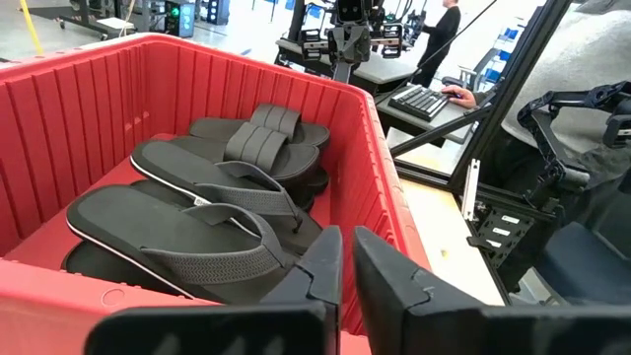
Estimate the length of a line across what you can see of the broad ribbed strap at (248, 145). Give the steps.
True size ~ 7.7 cm
Endpoints: (230, 139), (277, 154)
Size in the image = sqrt((277 - 230)**2 + (154 - 139)**2) = 49 px
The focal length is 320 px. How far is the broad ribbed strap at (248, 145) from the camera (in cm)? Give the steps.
Distance = focal length * true size / size in the image = 320 * 7.7 / 49 = 50.3 cm
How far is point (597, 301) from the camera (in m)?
1.129
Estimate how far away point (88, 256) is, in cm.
33.5
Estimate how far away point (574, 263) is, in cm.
129.2
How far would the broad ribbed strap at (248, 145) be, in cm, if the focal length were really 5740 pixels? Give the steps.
Distance = focal length * true size / size in the image = 5740 * 7.7 / 49 = 902.0 cm
